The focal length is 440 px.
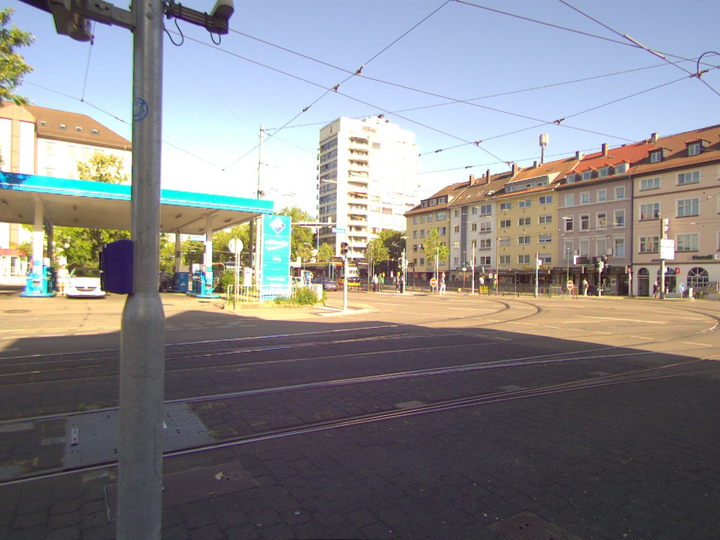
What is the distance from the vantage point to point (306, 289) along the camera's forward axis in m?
19.6

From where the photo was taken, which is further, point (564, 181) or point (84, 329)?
point (564, 181)

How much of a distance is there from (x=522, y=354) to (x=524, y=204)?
217ft

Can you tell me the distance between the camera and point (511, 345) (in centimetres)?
889

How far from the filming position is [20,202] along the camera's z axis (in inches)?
886

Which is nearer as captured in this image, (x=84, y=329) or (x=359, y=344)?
(x=359, y=344)

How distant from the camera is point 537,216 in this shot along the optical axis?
67716 millimetres

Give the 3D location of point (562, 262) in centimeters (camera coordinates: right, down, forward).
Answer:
(2787, -97, 6290)

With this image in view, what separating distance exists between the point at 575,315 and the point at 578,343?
704cm

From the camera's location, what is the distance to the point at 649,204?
55.2 metres

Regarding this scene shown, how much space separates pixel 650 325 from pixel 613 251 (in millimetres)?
51234

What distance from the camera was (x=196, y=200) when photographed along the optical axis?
2184 cm

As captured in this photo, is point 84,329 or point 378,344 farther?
point 84,329

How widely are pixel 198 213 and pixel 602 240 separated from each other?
52959mm

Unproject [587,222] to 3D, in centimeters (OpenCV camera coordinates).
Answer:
(3042, -605, 6120)

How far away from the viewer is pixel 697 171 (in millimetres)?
51108

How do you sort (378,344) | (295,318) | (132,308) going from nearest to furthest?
(378,344), (295,318), (132,308)

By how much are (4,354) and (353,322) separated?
26.5 feet

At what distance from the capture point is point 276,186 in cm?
3052

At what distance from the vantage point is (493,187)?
75.9 metres

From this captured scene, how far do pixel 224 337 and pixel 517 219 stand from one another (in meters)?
69.5

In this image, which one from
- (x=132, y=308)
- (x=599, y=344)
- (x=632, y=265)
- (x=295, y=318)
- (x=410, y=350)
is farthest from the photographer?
(x=632, y=265)

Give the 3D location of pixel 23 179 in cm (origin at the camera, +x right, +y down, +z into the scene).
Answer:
(-1416, -364, 1791)
